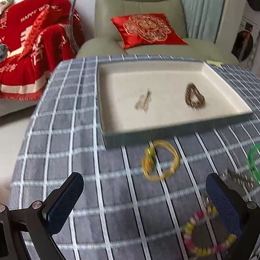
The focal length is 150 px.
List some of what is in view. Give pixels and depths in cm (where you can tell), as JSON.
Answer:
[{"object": "yellow bracelet", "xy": [160, 160]}, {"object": "small metal hairpin", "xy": [144, 101], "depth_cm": 26.1}, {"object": "pastel bead bracelet", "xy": [204, 235]}, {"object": "cream tray", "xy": [119, 120], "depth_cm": 23.2}, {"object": "brown bead bracelet", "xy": [194, 95]}, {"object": "silver clip", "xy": [237, 177], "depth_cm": 16.3}]

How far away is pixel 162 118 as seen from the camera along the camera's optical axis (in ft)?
0.77

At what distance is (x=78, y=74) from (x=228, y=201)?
0.38 metres

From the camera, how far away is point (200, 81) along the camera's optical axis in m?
0.33

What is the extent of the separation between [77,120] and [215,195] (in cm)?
22.1

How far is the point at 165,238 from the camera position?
0.409ft

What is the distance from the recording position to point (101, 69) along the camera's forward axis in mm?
314

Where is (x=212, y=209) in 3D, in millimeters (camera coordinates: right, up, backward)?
(100, -99, -141)

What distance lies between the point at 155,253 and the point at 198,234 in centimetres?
5.4

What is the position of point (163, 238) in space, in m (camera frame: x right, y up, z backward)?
(0.033, -0.118, -0.125)

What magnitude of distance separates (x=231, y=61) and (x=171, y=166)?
88.6cm

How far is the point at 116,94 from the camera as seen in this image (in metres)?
0.28

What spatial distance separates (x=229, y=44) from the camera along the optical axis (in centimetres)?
98.5

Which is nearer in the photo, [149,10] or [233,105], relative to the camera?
[233,105]

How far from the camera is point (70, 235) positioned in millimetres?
126

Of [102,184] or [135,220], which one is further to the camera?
[102,184]

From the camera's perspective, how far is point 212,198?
0.282 feet

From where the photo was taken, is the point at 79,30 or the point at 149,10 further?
the point at 79,30
